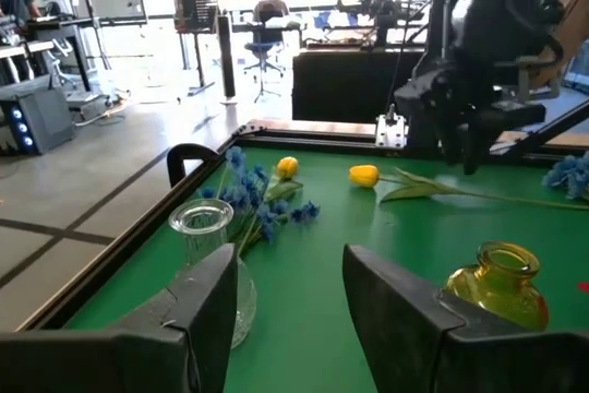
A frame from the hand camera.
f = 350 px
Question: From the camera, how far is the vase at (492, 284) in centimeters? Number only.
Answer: 22.9

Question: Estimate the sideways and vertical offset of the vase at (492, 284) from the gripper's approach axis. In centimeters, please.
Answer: right: 14.3, down: 7.5

